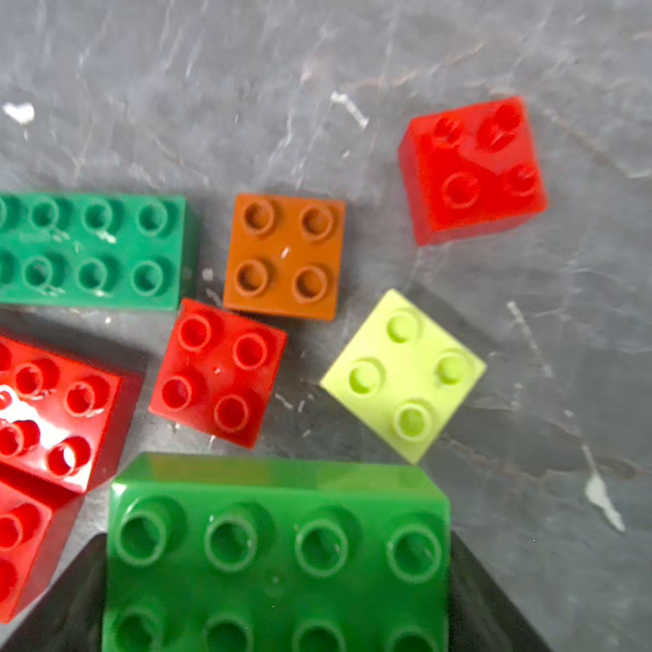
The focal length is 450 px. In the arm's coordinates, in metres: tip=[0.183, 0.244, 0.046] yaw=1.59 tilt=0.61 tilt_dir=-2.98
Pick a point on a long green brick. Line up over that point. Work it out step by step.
Long green brick: pixel (276, 584)
Going straight down, the gripper lands at: (276, 555)
Gap right in the image ≈ 0.002 m
Gap up in the image ≈ 0.002 m
Image right, in the arm's axes = (cos(yaw), sin(yaw)) = (cos(1.59), sin(1.59)) = (-0.019, 1.000)
Image up, in the arm's axes = (-sin(yaw), cos(yaw)) = (-1.000, -0.019)
Move = gap right × image right + gap up × image up = 0.002 × (-0.019, 1.000) + 0.002 × (-1.000, -0.019) = (-0.002, 0.002) m
Goal = tip + move = (0.183, 0.244) + (-0.002, 0.002) = (0.181, 0.246) m
Distance to move = √((-0.002)² + 0.002²) = 0.003 m
Already lined up (within 0.02 m)? 0.003 < 0.02, so yes
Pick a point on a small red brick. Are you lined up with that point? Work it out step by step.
Small red brick: pixel (220, 372)
Going straight down, the gripper lands at: (276, 555)
Gap right in the image ≈ -0.018 m
Gap up in the image ≈ 0.035 m
Image right, in the arm's axes = (cos(yaw), sin(yaw)) = (cos(1.59), sin(1.59)) = (-0.019, 1.000)
Image up, in the arm's axes = (-sin(yaw), cos(yaw)) = (-1.000, -0.019)
Move = gap right × image right + gap up × image up = -0.018 × (-0.019, 1.000) + 0.035 × (-1.000, -0.019) = (-0.035, -0.019) m
Goal = tip + move = (0.183, 0.244) + (-0.035, -0.019) = (0.148, 0.225) m
Distance to move = √((-0.035)² + (-0.019)²) = 0.040 m
Lined up (within 0.02 m)? 0.040 ≥ 0.02, so no
